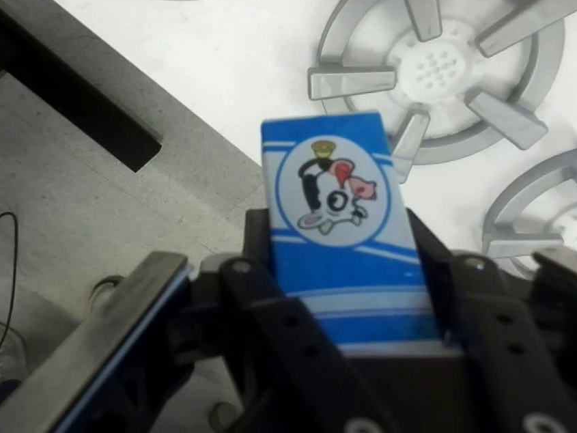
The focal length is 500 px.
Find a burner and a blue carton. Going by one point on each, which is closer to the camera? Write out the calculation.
Burner: pixel (427, 20), depth: about 25.9 cm
Blue carton: pixel (348, 225), depth: about 13.9 cm
Comparison: 13.9 < 25.9
Answer: blue carton
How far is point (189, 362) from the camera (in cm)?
12.0
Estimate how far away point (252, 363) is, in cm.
10.2
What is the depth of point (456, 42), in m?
0.273
